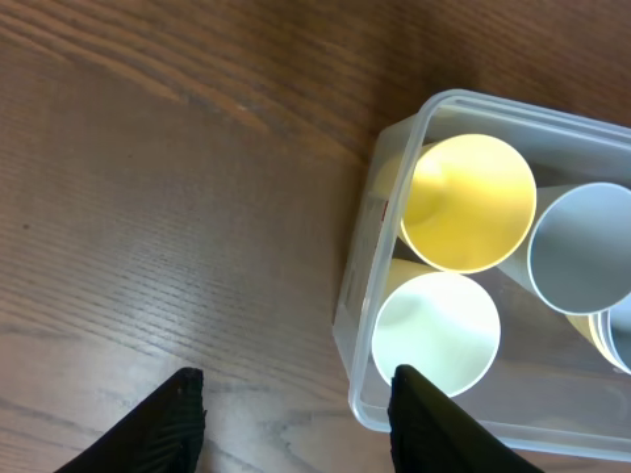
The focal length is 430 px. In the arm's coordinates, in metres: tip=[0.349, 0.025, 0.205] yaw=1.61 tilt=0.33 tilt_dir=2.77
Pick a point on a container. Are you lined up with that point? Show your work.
Container: at (560, 405)
Spot straight below the gripper: (245, 239)
Offset right in the image ≈ 0.268 m
Offset up in the image ≈ -0.149 m
Image right, in the arm's axes = (cos(yaw), sin(yaw)) = (cos(1.61), sin(1.61)) = (-0.039, 0.999)
Image up, in the arm's axes = (-sin(yaw), cos(yaw)) = (-0.999, -0.039)
Move = offset right · image right + offset up · image up = 0.268 · (-0.039, 0.999) + (-0.149) · (-0.999, -0.039) = (0.138, 0.274) m
Goal = tip + move = (0.349, 0.025) + (0.138, 0.274) = (0.487, 0.299) m
Length of the move = √(0.138² + 0.274²) = 0.307 m
Lined up (within 0.02 m)? 0.307 ≥ 0.02, so no
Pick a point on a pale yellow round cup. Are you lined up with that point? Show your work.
Pale yellow round cup: at (466, 222)
Spot straight below the gripper: (245, 239)
Offset right in the image ≈ 0.141 m
Offset up in the image ≈ 0.015 m
Image right, in the arm's axes = (cos(yaw), sin(yaw)) = (cos(1.61), sin(1.61)) = (-0.039, 0.999)
Image up, in the arm's axes = (-sin(yaw), cos(yaw)) = (-0.999, -0.039)
Move = offset right · image right + offset up · image up = 0.141 · (-0.039, 0.999) + 0.015 · (-0.999, -0.039) = (-0.020, 0.140) m
Goal = tip + move = (0.349, 0.025) + (-0.020, 0.140) = (0.329, 0.165) m
Length of the move = √((-0.020)² + 0.140²) = 0.141 m
Lined up (within 0.02 m)? 0.141 ≥ 0.02, so no
